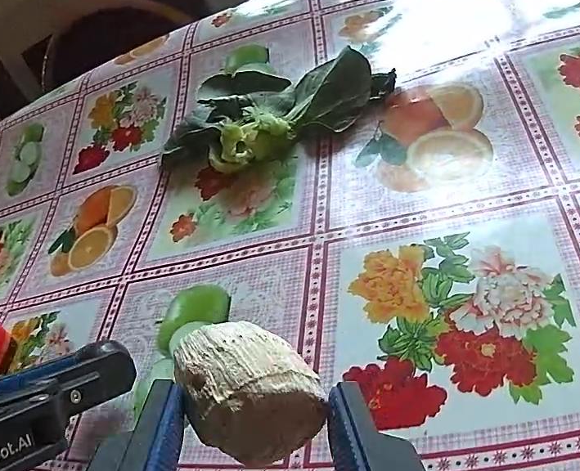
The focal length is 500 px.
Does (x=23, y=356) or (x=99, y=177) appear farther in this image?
(x=99, y=177)

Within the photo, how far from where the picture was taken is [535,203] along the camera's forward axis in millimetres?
214

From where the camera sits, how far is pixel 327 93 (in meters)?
0.316

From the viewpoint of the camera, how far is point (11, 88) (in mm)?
1635

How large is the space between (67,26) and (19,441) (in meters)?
1.859

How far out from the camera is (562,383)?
151 mm

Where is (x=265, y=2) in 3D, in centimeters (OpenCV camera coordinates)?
(-2.0, -22.0, 43.9)

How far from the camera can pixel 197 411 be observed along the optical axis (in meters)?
0.113

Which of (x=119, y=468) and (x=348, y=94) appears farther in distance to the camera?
(x=348, y=94)

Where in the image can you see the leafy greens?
(272,114)

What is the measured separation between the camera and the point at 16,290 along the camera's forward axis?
0.347m

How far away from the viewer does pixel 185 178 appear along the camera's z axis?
0.350 m

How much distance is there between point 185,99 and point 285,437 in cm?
34.7

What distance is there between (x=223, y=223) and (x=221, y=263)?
35mm

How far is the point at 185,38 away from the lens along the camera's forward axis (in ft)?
1.475

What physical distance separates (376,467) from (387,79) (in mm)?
265

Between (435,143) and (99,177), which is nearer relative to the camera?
(435,143)

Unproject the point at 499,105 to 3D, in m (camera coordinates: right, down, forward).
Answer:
(0.121, -0.075, 0.265)
